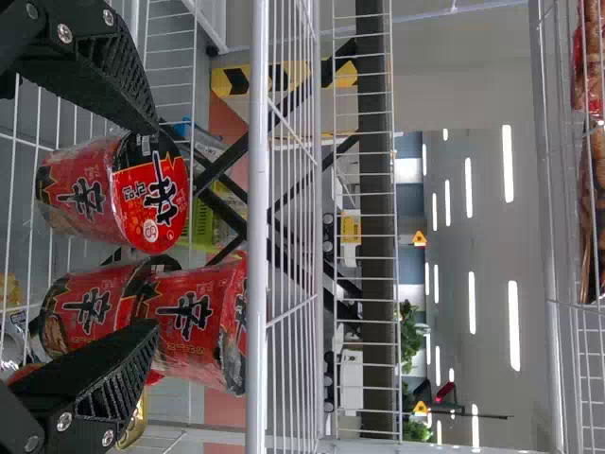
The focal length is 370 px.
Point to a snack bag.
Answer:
[594,161]

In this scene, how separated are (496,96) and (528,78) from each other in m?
0.170

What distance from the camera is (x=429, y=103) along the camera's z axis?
5.818 feet

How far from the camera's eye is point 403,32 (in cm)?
146.1

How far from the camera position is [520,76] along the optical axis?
1.514 m

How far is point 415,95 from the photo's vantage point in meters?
1.683

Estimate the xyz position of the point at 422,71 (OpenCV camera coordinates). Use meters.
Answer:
(0.460, -0.614, 1.481)

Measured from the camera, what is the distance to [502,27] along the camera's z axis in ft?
4.571

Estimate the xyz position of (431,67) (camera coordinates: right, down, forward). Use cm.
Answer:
(49.1, -62.0, 145.8)

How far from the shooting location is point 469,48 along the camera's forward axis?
55.92 inches

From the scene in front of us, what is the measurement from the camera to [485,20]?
1403mm

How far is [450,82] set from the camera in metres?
1.571
